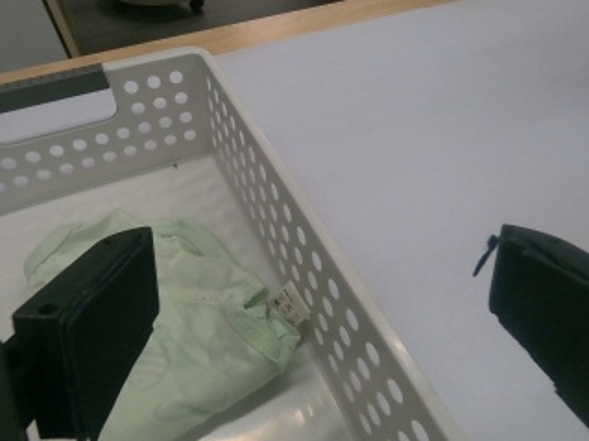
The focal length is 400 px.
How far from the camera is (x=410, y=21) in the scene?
45.9 cm

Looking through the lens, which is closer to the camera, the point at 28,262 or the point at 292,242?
the point at 292,242

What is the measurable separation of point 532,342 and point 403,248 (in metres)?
0.184

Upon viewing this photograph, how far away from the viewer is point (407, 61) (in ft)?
1.330

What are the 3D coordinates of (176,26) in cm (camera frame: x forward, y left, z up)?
(164.0, 49.1, 80.4)

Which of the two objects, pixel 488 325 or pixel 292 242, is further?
pixel 488 325

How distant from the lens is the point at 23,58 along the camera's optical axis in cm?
119.1

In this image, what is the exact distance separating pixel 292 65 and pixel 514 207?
24.0 cm

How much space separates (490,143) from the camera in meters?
0.332

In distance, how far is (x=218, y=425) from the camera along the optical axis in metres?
0.194

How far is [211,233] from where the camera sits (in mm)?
245

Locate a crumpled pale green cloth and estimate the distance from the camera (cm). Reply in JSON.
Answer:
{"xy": [198, 323], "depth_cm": 20.1}

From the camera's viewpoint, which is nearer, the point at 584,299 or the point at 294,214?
the point at 584,299

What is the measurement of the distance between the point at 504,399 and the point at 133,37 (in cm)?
176.9

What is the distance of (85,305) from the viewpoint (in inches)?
2.53

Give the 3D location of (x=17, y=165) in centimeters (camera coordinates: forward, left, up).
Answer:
(25.3, 18.1, 3.6)

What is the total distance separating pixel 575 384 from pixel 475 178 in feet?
0.840

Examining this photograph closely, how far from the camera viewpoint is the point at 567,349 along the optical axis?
0.075 metres
